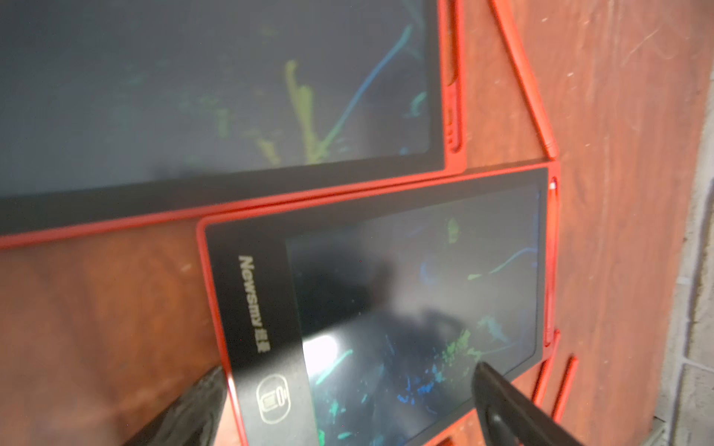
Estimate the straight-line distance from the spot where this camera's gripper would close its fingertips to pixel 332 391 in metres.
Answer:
0.025

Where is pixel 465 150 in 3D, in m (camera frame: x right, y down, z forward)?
(0.059, -0.038, 0.130)

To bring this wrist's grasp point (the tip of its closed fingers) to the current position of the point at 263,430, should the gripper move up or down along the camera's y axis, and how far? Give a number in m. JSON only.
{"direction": "down", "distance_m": 0.024}

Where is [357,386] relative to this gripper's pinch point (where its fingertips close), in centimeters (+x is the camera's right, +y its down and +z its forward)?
(0.2, 1.9, 2.2)

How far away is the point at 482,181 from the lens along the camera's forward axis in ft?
0.454

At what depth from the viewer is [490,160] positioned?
141 millimetres

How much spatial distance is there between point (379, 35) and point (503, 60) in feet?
0.262

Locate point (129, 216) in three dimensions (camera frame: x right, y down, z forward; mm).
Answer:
(-67, -4, 75)

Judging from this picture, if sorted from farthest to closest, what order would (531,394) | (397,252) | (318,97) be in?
1. (531,394)
2. (397,252)
3. (318,97)

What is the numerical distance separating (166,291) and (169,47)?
0.070 metres

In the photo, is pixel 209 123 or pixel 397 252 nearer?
pixel 209 123

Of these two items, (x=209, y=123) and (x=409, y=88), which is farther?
(x=409, y=88)

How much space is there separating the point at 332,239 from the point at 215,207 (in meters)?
0.044

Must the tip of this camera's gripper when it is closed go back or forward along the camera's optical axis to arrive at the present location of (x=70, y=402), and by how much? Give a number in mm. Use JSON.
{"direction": "back", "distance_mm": 20}

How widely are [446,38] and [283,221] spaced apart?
4.31 inches

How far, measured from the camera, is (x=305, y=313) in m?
0.102

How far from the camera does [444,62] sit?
0.118 m

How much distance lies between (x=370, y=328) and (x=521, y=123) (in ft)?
0.469

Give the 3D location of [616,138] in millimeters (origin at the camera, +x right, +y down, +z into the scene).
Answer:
(216, -70, 205)

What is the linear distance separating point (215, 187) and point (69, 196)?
0.117ft

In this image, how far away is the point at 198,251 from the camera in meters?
0.084

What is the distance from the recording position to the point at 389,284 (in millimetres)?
119

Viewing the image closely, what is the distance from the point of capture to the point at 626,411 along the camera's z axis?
1.008 ft

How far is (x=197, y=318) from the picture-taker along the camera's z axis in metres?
0.087

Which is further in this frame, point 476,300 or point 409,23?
point 476,300

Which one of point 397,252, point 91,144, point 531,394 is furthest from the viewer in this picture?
point 531,394

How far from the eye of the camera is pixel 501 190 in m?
0.146
